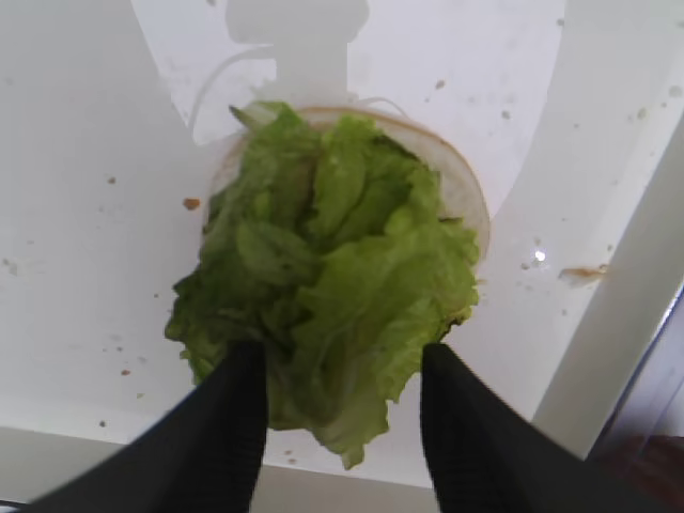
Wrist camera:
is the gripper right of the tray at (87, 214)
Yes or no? yes
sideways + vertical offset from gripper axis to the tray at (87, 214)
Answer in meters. Go 0.080m left and 0.022m up.
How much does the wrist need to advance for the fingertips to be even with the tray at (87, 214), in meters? Estimated 0.057m.
